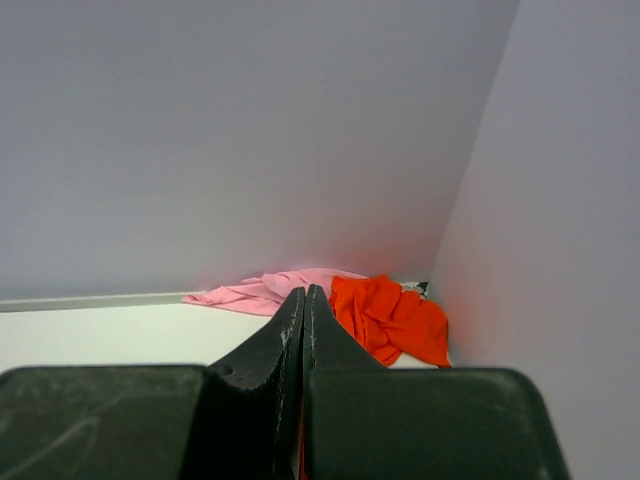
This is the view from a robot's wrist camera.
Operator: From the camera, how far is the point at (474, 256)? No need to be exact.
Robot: ~79 centimeters
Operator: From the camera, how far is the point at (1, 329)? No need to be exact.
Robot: ~81 centimeters
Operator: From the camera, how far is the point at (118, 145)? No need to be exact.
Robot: ~69 centimeters
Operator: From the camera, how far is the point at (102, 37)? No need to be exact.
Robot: ~58 centimeters
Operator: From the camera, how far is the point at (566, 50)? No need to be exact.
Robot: ~53 centimeters
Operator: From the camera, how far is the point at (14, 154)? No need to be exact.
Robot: ~68 centimeters
